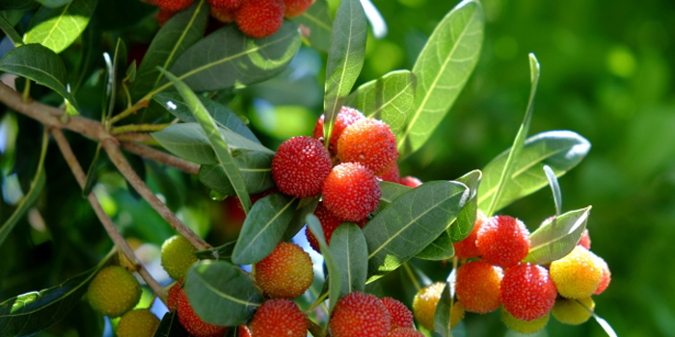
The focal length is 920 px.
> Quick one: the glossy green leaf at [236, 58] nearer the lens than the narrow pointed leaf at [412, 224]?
no
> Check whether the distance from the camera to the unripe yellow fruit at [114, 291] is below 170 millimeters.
no
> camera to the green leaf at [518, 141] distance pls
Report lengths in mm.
390 millimeters
